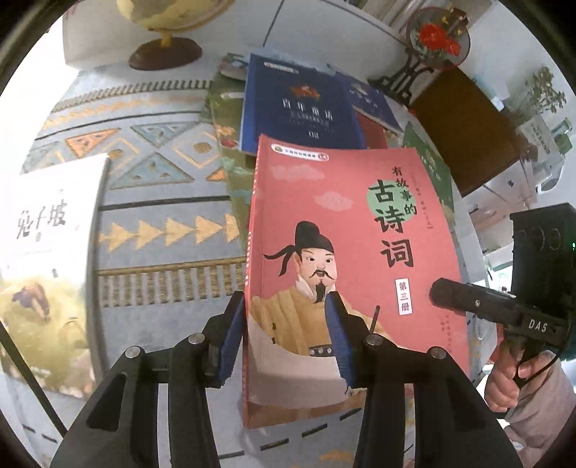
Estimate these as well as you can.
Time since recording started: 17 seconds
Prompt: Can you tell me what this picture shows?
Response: A black gripper is positioned over a pinkish-red book with a drawing of a bearded man, with other books around it on a patterned cloth and a person's hand at the right.

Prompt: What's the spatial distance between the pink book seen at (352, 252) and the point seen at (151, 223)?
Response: 166 mm

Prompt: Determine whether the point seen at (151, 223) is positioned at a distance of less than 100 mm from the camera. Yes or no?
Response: No

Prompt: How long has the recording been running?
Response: The recording has been running for 17 seconds.

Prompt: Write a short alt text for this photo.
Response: Black gripper fingers reach toward an illustrated book lying on a patterned cloth.

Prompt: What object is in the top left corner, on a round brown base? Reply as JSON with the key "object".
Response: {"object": "globe"}

